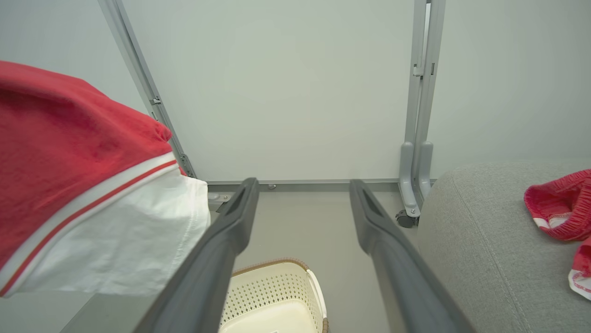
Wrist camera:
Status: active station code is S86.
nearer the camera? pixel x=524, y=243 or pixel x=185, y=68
pixel x=524, y=243
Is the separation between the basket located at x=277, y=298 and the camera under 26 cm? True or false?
false
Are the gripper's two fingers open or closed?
Open
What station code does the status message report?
The active station code is S86.
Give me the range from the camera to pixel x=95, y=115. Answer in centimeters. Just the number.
16.3
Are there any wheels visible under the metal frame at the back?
Yes, there's a caster.
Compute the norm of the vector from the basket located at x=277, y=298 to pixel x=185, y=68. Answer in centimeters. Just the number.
84.0
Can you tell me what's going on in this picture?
A gripper points down toward a pale perforated basket on a grey floor, with red and white cloth on the left, more red fabric on a grey padded surface at right, and white panels in metal frames behind.
